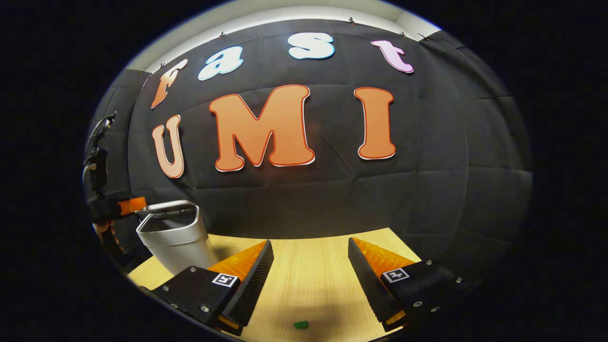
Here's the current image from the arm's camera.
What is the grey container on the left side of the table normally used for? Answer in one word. Trash
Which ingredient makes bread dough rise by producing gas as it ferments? Yeast
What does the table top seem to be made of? It seems to be made of light-coloured wood.
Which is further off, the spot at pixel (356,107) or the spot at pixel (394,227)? The spot at pixel (394,227)
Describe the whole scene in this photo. A wide fisheye view shows two gripper fingers with orange and black parts reaching over a table. A bin stands on the left, and a small green object lies near the bottom. Behind the table hangs a dark backdrop with large colourful letters on it.
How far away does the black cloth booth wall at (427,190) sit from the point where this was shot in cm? 51.1 cm
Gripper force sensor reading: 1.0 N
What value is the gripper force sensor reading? The gripper force sensor reads 1.0 N.
